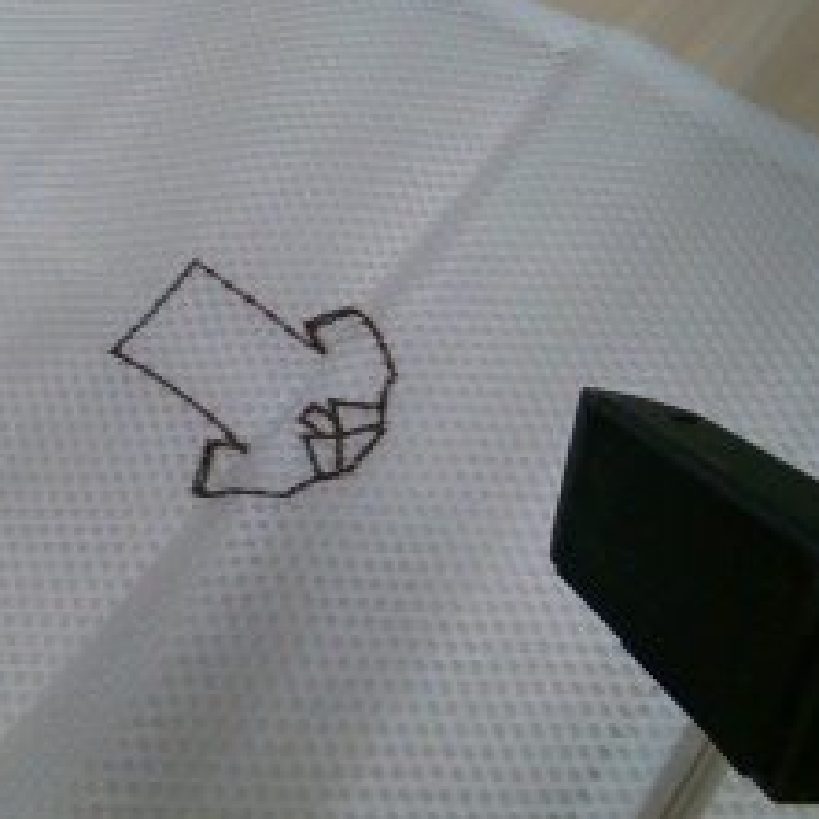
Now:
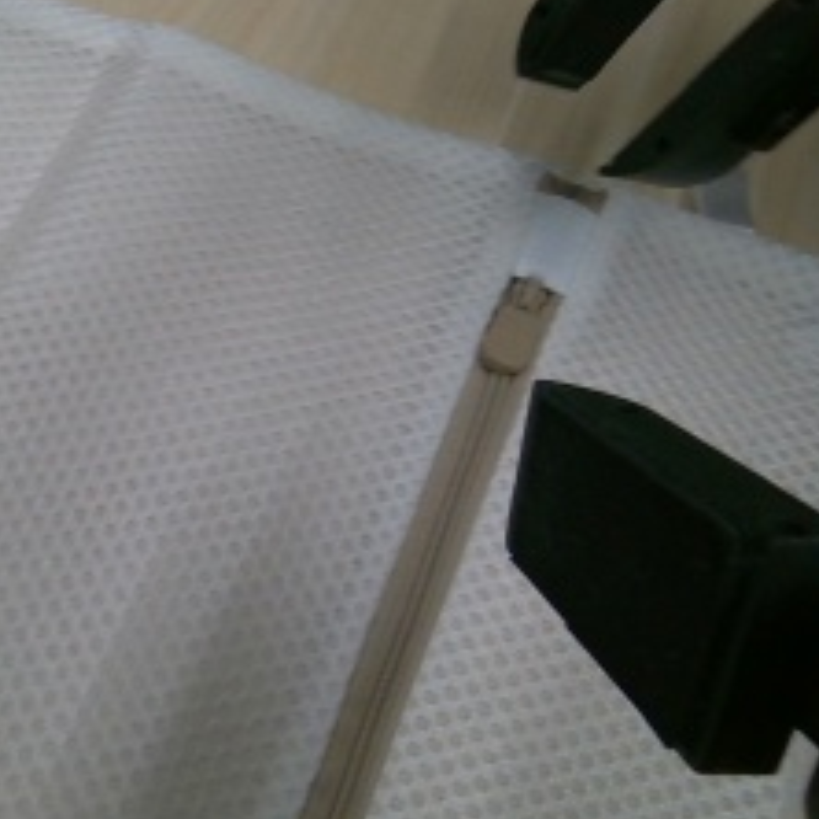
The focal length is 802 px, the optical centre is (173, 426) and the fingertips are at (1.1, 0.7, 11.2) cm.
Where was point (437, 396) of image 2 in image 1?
out of view
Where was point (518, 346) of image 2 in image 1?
out of view
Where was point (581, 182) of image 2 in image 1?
out of view
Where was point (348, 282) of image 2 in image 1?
[774, 280]
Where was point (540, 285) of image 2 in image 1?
out of view
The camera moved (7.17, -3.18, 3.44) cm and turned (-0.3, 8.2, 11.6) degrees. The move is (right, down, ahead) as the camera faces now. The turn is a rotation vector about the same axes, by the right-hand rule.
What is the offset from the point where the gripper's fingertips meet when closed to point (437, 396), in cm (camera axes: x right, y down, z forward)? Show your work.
Match in image 1: out of view, so can't triangulate
Depth by eye ≈ 17.8 cm
Right of the camera = (x - centre x) * depth / focal length = (437 - 173) * 17.8 / 802 = 5.9 cm
Down from the camera = (y - centre y) * depth / focal length = (396 - 426) * 17.8 / 802 = -0.7 cm
Offset = (right, down, depth) - fingertips = (5.9, -0.7, 17.8) - (1.1, 0.7, 11.2) = (4.8, -1.4, 6.6) cm
Between the fingers? no
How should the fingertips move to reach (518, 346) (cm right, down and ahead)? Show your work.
Match in image 1: out of view, so can't triangulate
Depth by eye ≈ 18.1 cm
Right of the camera = (x - centre x) * depth / focal length = (518 - 173) * 18.1 / 802 = 7.8 cm
Down from the camera = (y - centre y) * depth / focal length = (346 - 426) * 18.1 / 802 = -1.8 cm
Offset = (right, down, depth) - fingertips = (7.8, -1.8, 18.1) - (1.1, 0.7, 11.2) = (6.7, -2.5, 6.9) cm
Between the fingers? no
